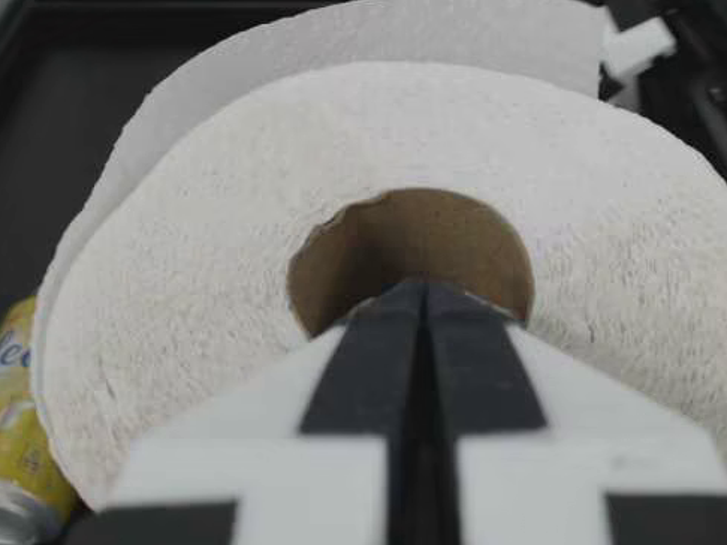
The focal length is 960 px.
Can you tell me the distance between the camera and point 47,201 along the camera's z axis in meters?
0.534

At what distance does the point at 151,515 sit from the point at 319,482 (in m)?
0.011

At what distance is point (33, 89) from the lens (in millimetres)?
600

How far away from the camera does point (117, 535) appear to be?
0.204 ft

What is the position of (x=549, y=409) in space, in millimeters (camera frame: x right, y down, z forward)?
(15, 11, 75)

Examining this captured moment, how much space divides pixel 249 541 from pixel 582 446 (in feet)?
0.081

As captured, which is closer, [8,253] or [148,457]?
[148,457]

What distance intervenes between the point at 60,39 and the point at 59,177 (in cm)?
13.2

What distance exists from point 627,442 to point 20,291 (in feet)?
1.533

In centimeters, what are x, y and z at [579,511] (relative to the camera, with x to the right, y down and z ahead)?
(1.4, 1.6, 6.2)

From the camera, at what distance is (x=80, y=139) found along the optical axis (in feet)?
1.846

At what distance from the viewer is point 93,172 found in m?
0.543

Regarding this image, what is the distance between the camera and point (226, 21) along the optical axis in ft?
2.010

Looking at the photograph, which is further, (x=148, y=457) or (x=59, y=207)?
(x=59, y=207)

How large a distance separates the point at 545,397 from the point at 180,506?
0.101ft

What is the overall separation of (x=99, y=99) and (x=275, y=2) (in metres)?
0.124

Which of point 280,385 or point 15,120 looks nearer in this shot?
point 280,385

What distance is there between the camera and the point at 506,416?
7.4 centimetres

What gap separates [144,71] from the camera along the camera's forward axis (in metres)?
0.599

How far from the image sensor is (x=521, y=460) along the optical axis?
6.7 cm

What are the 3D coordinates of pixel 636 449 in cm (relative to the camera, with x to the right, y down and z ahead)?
(2.0, 1.3, 6.8)
